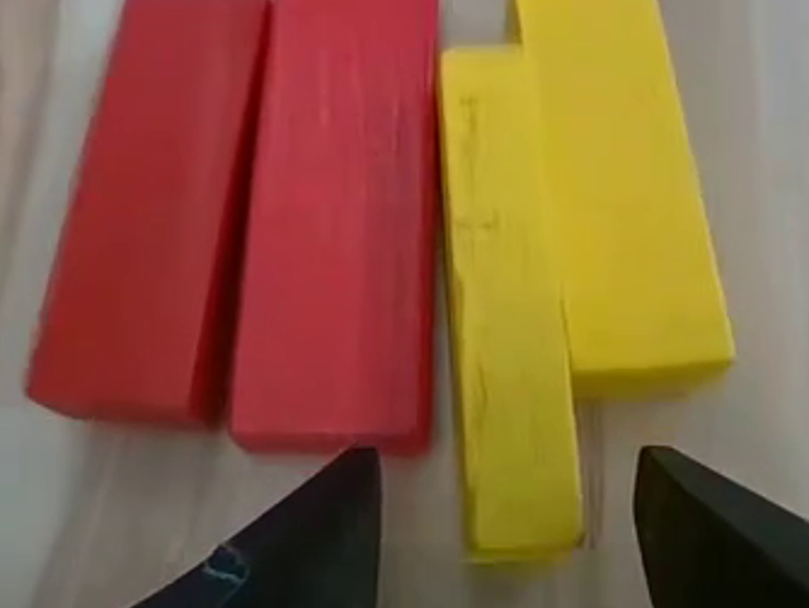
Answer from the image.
- Suppose I rotate this shot 90° clockwise to make it portrait. Will the red block seen at (129, 362) sit higher or lower in the frame than the yellow block seen at (652, 342)?
a) lower
b) higher
- b) higher
- To push the yellow block seen at (652, 342) toward the red block seen at (129, 362), which side of the yellow block seen at (652, 342) does my hand go on, left or right, from the camera's view?
a) left
b) right
- b) right
